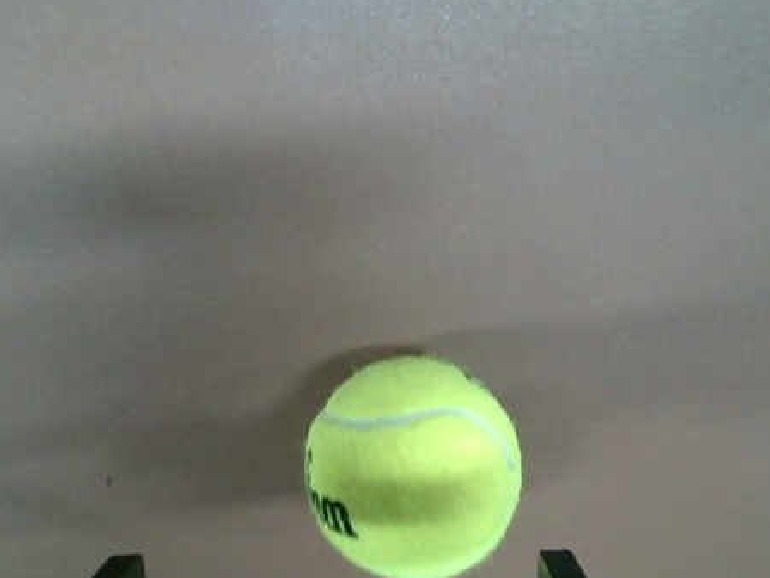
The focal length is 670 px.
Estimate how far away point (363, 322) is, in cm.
22.6
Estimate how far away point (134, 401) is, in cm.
23.4
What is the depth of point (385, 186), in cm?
21.1
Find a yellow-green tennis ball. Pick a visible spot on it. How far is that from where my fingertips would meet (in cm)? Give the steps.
Where the fingertips would meet: pixel (343, 566), depth: about 16.4 cm
Yellow-green tennis ball: pixel (411, 468), depth: about 17.8 cm
Forward = object depth - fingertip depth = 17.8 - 16.4 = 1.4 cm
Right of the fingertips: about 1.7 cm
Down from the fingertips: about -2.1 cm
Total distance = sqrt(forward^2 + right^2 + down^2) = sqrt(1.4^2 + 1.7^2 + (-2.1)^2) = 3.0 cm
